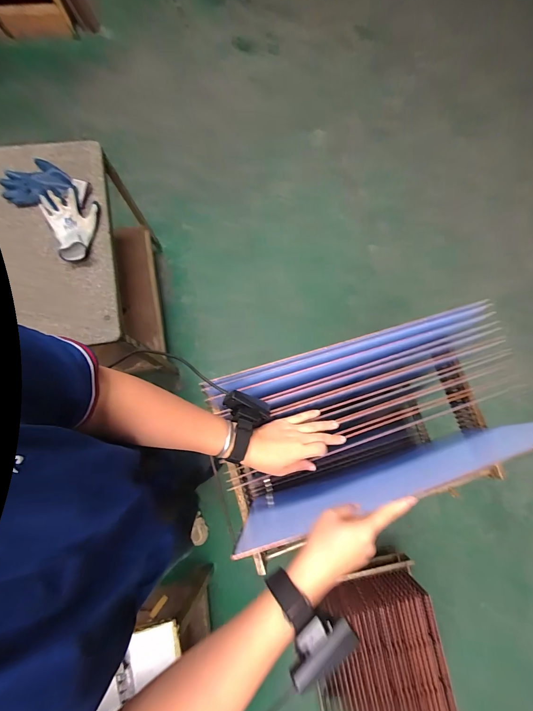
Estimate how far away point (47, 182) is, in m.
0.81
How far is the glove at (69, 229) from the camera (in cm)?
81.4
